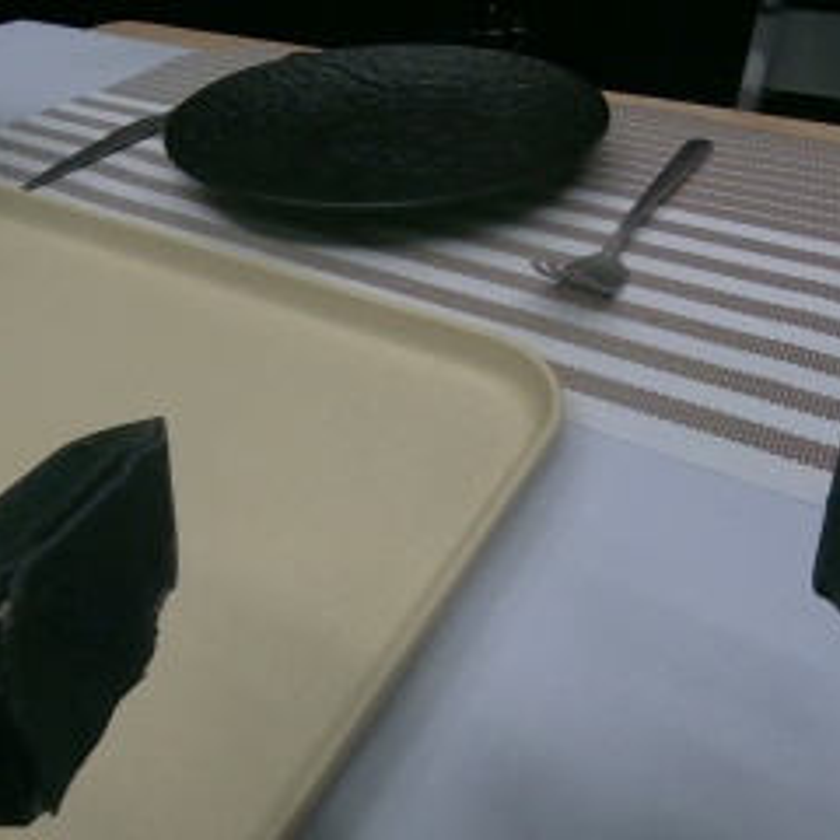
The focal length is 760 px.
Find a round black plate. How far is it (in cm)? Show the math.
Position in the image: (418, 124)
Edges: (169, 127), (603, 127)
Apparent size = 603 - 169 = 434 px
Physical size ≈ 20.0 cm
Depth = focal length * physical size / apparent size = 760 * 20.0 / 434 = 35.0 cm
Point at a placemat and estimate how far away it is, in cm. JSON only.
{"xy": [712, 362], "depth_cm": 24.4}
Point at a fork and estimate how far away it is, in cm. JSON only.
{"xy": [593, 271], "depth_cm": 28.3}
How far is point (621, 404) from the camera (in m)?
0.230
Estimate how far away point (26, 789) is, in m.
0.063
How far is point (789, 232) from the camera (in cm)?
30.7
